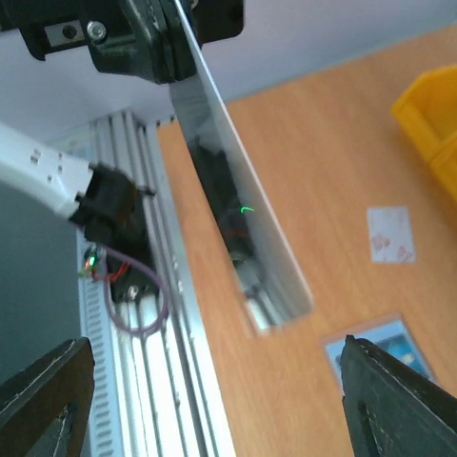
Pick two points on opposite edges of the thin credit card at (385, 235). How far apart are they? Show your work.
Actual size ≈ 5.6 cm
Edge pixels: (370, 237), (411, 232)
Apparent size = √((411 − 370)² + (237 − 232)²) = 41 px
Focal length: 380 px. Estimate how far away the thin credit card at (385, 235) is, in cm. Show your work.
Distance from the camera = focal length × actual size ÷ apparent size = 380 × 5.6 ÷ 41 = 51.9 cm
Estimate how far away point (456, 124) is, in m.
0.587
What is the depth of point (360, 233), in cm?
52.8
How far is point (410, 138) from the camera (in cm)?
56.2
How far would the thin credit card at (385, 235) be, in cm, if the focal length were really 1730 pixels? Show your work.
Distance from the camera = focal length × actual size ÷ apparent size = 1730 × 5.6 ÷ 41 = 236.3 cm
